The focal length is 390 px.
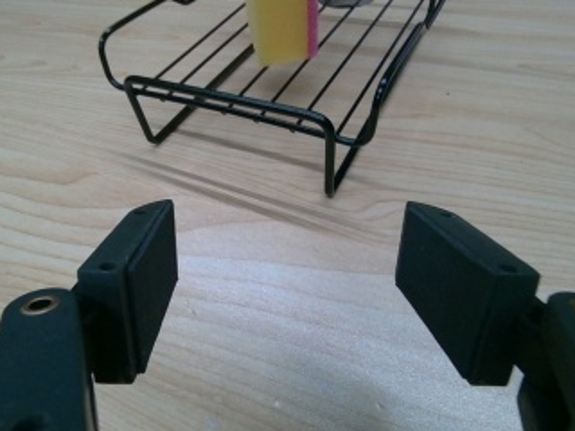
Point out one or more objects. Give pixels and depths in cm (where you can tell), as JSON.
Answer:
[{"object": "wire rack", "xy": [272, 99]}, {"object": "sponge", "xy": [284, 29], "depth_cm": 18.5}]

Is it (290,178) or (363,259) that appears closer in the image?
(363,259)

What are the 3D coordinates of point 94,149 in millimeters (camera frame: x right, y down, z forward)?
(-114, -39, 222)

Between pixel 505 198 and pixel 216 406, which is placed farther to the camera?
pixel 505 198

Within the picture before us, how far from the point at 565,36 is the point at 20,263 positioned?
341 millimetres

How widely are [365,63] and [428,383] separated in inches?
7.98

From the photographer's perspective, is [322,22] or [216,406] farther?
[322,22]

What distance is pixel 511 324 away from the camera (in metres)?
0.074

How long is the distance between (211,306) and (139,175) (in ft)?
0.305

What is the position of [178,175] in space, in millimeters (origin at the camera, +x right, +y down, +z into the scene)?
(-58, -21, 203)

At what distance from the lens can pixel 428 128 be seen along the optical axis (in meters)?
0.212

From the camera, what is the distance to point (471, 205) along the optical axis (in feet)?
0.581

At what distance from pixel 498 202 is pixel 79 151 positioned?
22.2cm

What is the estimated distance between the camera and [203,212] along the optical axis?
0.184 meters

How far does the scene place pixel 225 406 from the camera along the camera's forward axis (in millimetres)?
128

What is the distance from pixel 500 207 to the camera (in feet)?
0.575

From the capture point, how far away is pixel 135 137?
0.746 ft

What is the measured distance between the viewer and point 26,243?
7.06 inches
